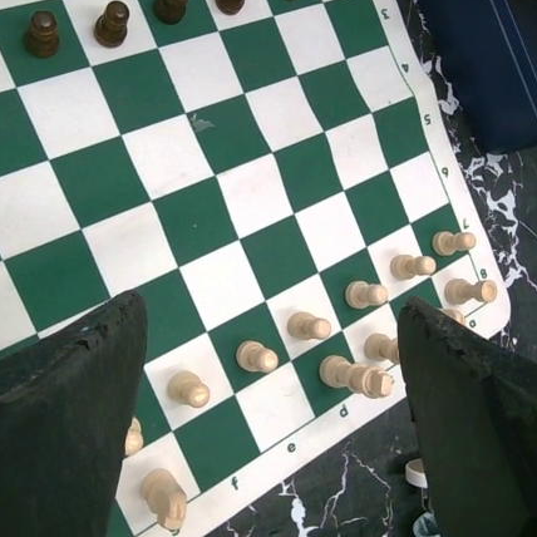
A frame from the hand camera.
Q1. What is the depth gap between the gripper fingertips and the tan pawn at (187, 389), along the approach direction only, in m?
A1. 0.031 meters

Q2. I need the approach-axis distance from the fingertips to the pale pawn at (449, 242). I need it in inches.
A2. 5.4 inches

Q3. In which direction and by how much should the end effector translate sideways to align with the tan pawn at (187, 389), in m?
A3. left by 0.042 meters

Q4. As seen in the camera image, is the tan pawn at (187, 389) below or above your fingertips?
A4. below

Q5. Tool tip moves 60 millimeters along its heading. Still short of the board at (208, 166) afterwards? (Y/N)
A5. Y

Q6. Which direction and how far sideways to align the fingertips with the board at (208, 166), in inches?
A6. left by 1.4 inches

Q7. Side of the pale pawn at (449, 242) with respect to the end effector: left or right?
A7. right

